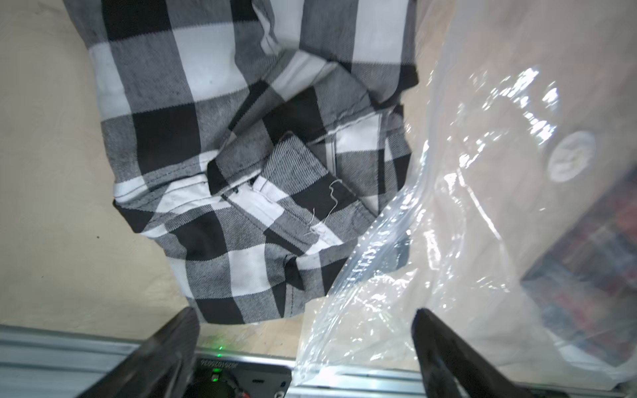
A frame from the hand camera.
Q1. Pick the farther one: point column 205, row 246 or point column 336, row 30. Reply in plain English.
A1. Point column 205, row 246 is more distant.

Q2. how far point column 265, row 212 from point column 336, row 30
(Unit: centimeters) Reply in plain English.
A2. Looks like 13.7 centimetres.

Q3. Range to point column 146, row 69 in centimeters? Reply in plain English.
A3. That's 13.9 centimetres.

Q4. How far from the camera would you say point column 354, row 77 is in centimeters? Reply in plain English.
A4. Close to 16.5 centimetres.

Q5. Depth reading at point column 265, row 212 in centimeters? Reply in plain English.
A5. Its depth is about 18.1 centimetres.

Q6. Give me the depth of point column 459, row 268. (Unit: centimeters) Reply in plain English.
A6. Point column 459, row 268 sits about 29.6 centimetres away.

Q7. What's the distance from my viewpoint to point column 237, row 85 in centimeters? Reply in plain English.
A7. Maybe 15.3 centimetres.

